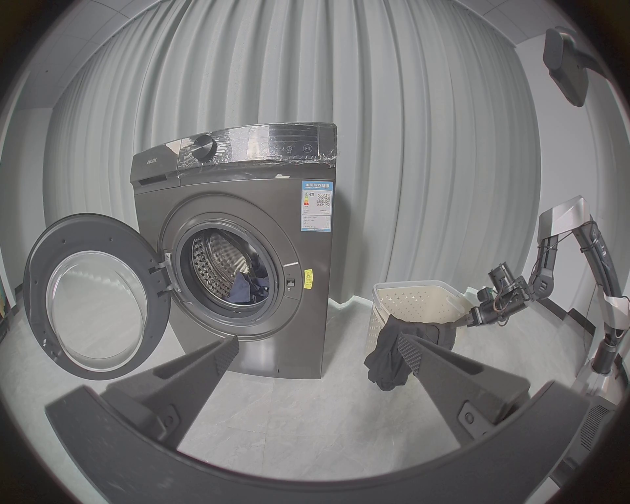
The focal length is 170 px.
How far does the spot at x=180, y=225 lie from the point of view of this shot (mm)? Depth: 392mm.
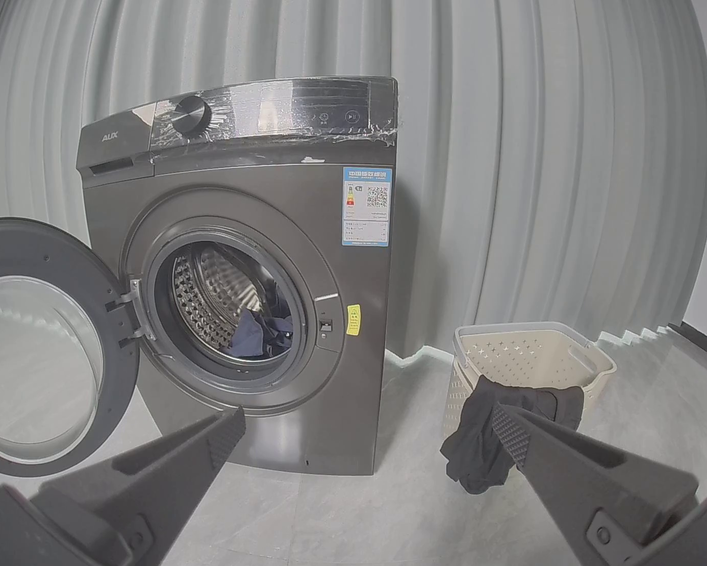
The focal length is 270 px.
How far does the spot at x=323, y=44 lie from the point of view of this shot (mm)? Depth: 696mm.
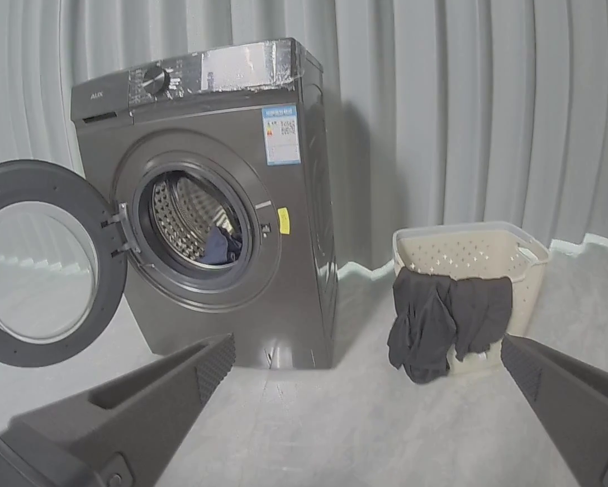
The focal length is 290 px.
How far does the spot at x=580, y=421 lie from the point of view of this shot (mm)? Depth: 49mm.
